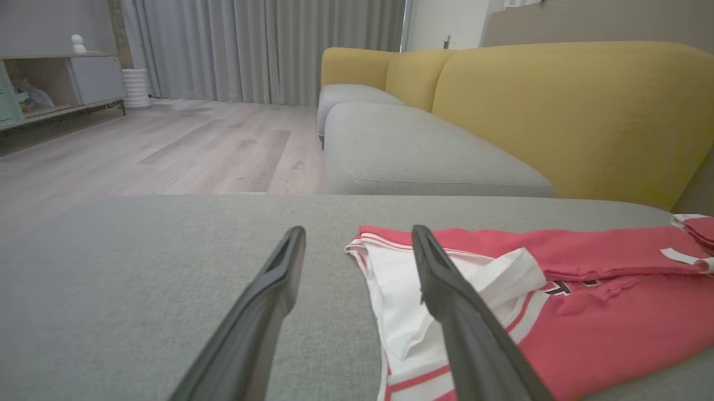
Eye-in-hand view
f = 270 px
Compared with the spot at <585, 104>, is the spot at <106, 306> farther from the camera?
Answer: No.
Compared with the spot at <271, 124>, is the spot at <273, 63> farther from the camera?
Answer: Yes.
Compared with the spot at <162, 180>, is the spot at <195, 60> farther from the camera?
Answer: Yes.
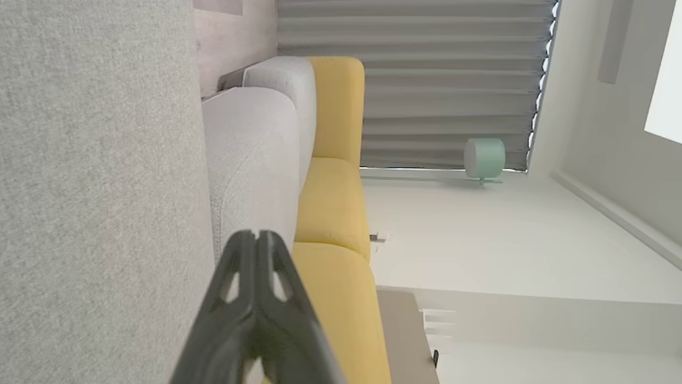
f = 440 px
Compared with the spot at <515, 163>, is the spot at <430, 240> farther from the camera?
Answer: No.
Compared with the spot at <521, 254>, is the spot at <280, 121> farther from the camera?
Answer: No.
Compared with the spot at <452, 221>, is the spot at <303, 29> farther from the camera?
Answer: Yes.
